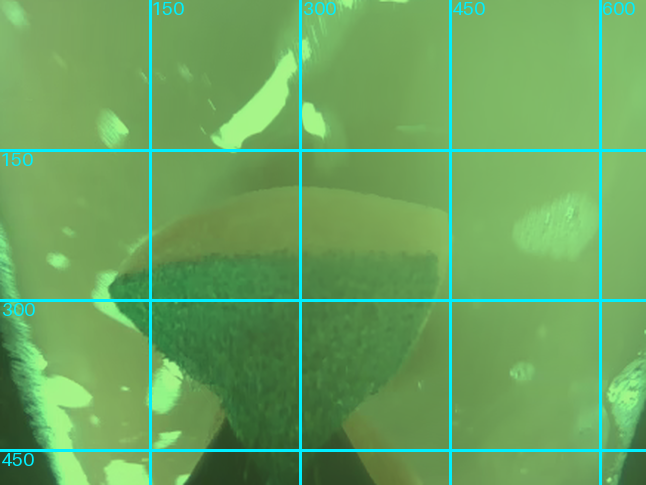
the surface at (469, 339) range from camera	5.2 inches
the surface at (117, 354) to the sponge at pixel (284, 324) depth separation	2.5 inches
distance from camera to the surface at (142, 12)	4.1 inches
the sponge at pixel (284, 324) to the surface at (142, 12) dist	3.1 inches
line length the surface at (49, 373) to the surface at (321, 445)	4.3 inches
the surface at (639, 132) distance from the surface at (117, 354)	5.7 inches
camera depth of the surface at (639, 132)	4.4 inches
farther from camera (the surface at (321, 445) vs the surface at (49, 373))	the surface at (49, 373)
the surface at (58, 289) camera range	5.1 inches
